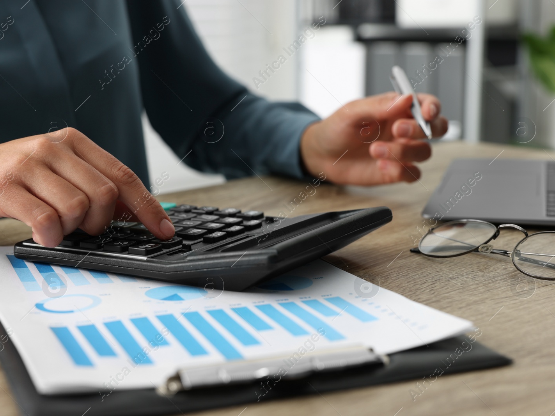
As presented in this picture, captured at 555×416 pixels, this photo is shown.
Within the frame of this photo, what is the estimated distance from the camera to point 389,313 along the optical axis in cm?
36

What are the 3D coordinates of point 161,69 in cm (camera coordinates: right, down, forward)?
(-24, -28, 110)

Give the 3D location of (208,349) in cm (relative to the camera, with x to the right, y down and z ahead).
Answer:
(-4, 8, 31)

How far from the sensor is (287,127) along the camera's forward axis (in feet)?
3.06

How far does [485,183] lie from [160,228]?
0.48 meters

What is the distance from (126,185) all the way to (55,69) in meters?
0.44

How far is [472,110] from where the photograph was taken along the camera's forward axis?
2398 mm

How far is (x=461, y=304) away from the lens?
39 centimetres

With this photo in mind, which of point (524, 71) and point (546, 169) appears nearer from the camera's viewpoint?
point (546, 169)

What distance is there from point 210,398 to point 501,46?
2656mm

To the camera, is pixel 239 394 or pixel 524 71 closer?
pixel 239 394

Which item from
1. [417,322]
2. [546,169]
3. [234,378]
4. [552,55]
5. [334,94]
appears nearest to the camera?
[234,378]

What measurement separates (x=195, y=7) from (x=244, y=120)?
1.67 metres

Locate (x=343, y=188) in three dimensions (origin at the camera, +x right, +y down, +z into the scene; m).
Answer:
(0.10, -0.03, 0.84)

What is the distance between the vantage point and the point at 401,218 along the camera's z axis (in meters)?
0.66

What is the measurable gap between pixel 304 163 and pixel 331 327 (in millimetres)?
566

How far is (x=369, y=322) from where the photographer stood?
0.35 m

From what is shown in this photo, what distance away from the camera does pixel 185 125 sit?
3.58 feet

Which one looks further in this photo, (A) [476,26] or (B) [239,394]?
(A) [476,26]

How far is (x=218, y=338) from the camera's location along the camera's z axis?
322 mm

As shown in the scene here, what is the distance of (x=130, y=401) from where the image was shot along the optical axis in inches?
10.3

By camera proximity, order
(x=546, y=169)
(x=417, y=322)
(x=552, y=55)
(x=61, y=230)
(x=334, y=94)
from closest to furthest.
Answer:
(x=417, y=322) → (x=61, y=230) → (x=546, y=169) → (x=552, y=55) → (x=334, y=94)

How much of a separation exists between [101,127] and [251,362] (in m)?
0.72
